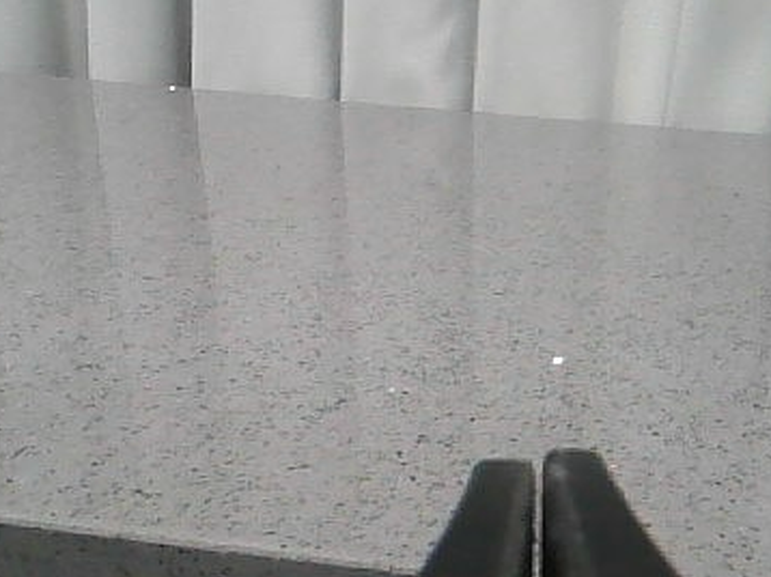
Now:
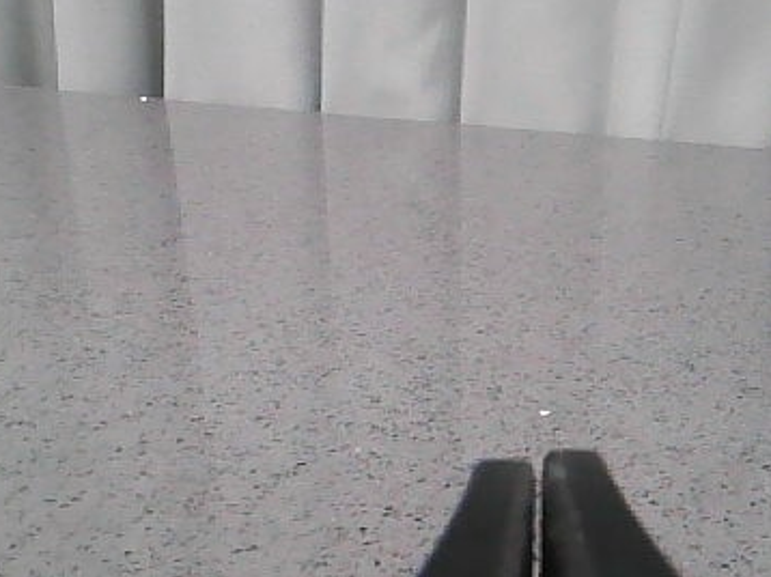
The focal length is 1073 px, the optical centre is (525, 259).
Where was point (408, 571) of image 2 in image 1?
[441, 487]
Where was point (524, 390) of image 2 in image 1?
[539, 343]
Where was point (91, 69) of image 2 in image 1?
[121, 60]
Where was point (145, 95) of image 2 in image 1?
[173, 85]
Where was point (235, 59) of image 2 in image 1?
[260, 50]
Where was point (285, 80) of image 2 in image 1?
[306, 71]
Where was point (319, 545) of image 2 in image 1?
[362, 464]
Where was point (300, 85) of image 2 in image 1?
[321, 75]
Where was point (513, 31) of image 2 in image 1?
[524, 23]
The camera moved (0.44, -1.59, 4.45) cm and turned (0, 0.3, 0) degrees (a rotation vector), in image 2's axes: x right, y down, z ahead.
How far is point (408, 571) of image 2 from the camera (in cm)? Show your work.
Match in image 1: (441, 487)
Lens distortion: small
Corrected for the turn = (441, 487) rotated by (0, -0.3, 0) degrees = (435, 487)
Disparity in y = 487 - 571 = -84 px
Pixels from centre = 487 - 259 = 228 px
Depth = (focal length * move down - pixels from centre * move ahead) / disparity = (1073 * (-1.59) - 228 * 4.45) / (-84) = (-1706.07 - 1014.6) / (-84) = -2720.67 / (-84) = 32.4 cm
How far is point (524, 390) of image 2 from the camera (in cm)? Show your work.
Match in image 1: (539, 343)
Lens distortion: small
Corrected for the turn = (539, 343) rotated by (0, -0.3, 0) degrees = (533, 343)
Disparity in y = 343 - 390 = -47 px
Pixels from centre = 343 - 259 = 84 px
Depth = (focal length * move down - pixels from centre * move ahead) / disparity = (1073 * (-1.59) - 84 * 4.45) / (-47) = (-1706.07 - 373.8) / (-47) = -2079.87 / (-47) = 44.3 cm
